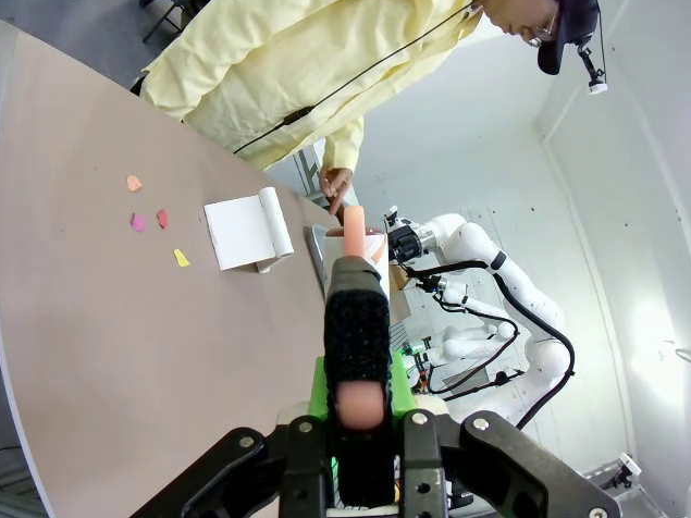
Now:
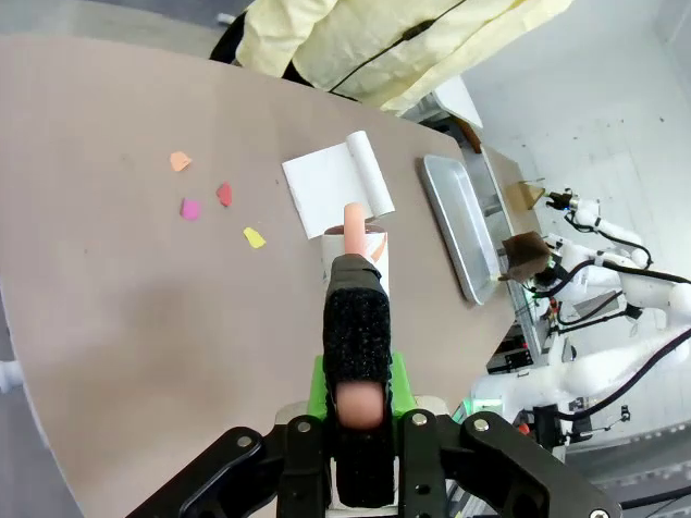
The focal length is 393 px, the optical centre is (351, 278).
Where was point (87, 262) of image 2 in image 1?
[60, 240]
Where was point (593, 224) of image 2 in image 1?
[460, 302]
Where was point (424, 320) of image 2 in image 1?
[311, 361]
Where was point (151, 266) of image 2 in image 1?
[107, 258]
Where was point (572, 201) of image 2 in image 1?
[441, 283]
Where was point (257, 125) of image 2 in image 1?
[188, 171]
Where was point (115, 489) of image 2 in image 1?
[64, 442]
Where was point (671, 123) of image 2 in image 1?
[542, 212]
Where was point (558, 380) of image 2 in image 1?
hidden
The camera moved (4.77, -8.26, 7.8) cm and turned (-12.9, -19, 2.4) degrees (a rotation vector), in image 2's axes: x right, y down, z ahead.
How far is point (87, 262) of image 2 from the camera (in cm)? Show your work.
In image 1: (60, 240)
Lens distortion: too large to triangulate
Depth ≈ 25.7 cm
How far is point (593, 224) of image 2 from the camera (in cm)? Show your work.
In image 1: (460, 302)
Lens distortion: too large to triangulate
Depth ≈ 186.8 cm
